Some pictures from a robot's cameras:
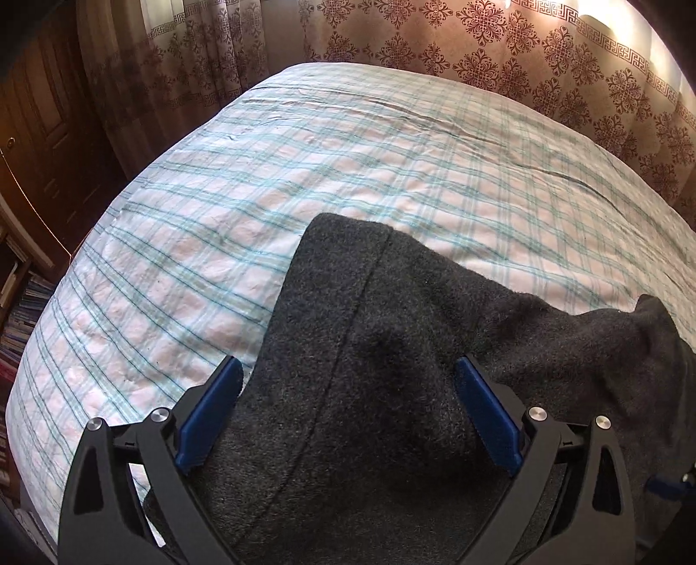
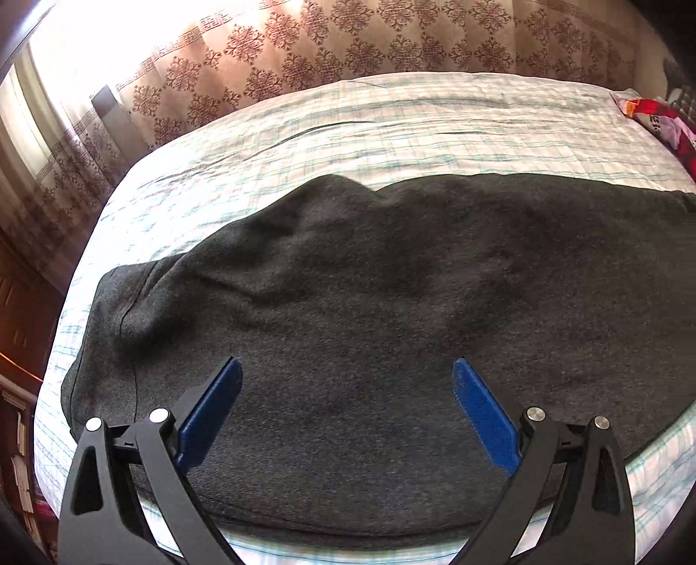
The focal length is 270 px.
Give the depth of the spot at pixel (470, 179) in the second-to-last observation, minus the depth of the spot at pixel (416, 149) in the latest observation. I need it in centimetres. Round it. -7 centimetres
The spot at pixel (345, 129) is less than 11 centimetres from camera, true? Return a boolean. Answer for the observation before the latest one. False
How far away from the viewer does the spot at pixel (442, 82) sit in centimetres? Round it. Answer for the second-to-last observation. 34 centimetres
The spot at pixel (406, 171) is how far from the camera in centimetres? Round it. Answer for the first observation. 22 centimetres
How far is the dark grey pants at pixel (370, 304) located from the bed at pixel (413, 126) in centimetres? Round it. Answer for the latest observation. 29 centimetres
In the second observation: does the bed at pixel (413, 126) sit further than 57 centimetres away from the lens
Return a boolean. False
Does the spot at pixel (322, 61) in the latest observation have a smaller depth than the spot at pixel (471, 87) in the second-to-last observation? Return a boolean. False
